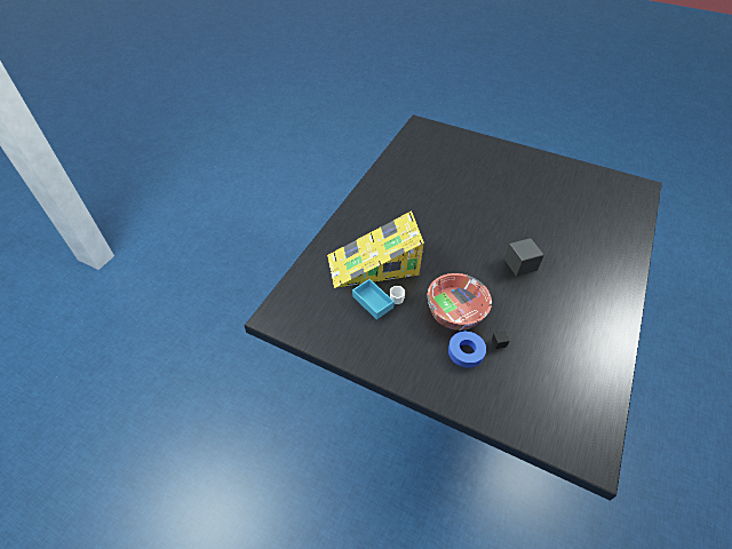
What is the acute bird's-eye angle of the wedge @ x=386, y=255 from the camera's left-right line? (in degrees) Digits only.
12

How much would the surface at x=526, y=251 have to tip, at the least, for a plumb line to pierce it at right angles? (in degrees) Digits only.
0

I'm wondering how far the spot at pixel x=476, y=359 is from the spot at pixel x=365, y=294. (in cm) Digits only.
26.6

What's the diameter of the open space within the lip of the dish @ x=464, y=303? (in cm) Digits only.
12.1

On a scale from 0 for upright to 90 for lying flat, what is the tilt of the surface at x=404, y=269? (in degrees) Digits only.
0

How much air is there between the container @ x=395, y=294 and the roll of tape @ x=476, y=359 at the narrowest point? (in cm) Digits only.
13.1

